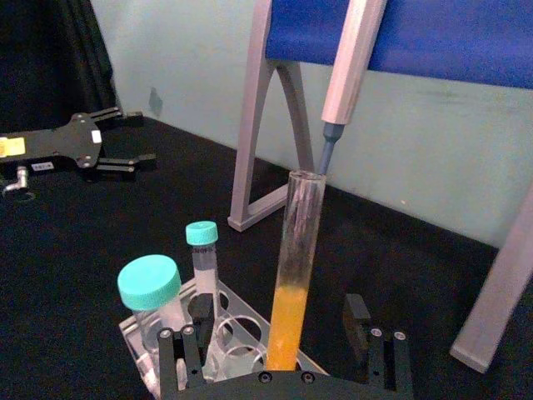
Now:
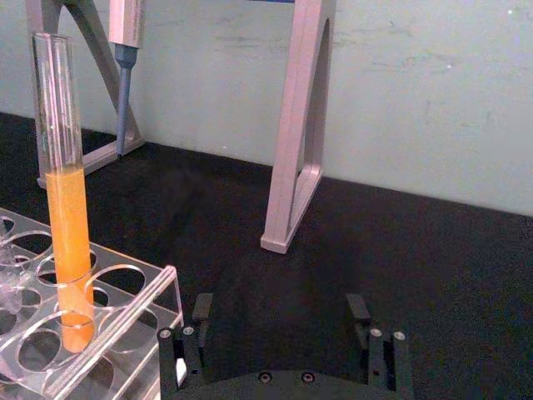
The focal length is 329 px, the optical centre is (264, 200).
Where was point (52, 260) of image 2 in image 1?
[261, 358]
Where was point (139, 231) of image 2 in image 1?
[316, 297]
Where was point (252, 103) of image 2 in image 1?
[448, 163]
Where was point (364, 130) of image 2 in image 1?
out of view
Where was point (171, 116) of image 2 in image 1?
[350, 161]
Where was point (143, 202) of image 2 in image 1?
[319, 261]
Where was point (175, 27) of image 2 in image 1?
[371, 76]
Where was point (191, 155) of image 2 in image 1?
[365, 205]
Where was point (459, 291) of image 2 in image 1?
out of view
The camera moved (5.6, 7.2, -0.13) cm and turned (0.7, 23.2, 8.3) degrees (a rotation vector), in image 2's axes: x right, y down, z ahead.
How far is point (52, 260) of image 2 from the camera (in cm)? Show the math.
In image 1: (261, 358)
Lens distortion: small
With the camera's turn undone = (261, 358) rotated by (-0.7, -23.2, -8.3) degrees = (146, 384)
Parallax in y = 384 − 260 = 124 px
Pixels from centre = 384 − 200 = 184 px
Depth = (focal length × move down − pixels from centre × move ahead) / parallax = (329 × 7.2 − 184 × (-0.13)) / 124 = (2368.8 − (-23.92)) / 124 = 2392.72 / 124 = 19.3 cm
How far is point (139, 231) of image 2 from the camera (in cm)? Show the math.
In image 1: (316, 297)
Lens distortion: small
With the camera's turn undone = (316, 297) rotated by (-0.7, -23.2, -8.3) degrees = (195, 304)
Parallax in y = 304 − 231 = 73 px
Pixels from centre = 304 − 200 = 104 px
Depth = (focal length × move down − pixels from centre × move ahead) / parallax = (329 × 7.2 − 104 × (-0.13)) / 73 = (2368.8 − (-13.52)) / 73 = 2382.32 / 73 = 32.6 cm
